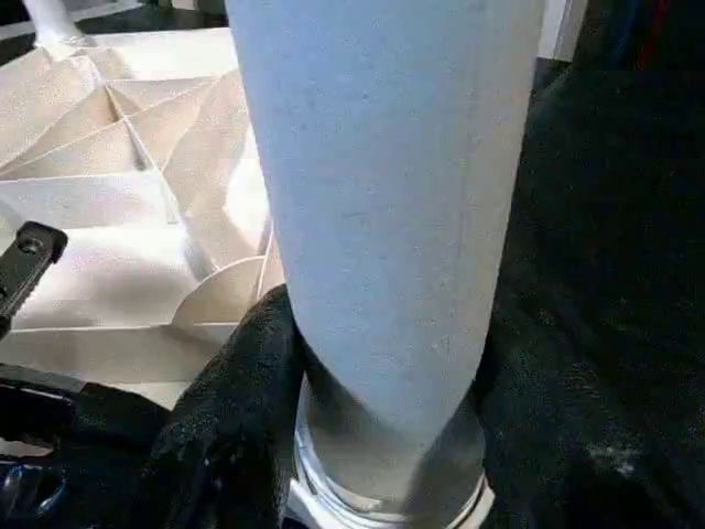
**What's the camera depth reading for the spot at pixel column 637, row 322, in m? Answer in JSON.**
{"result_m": 0.262}

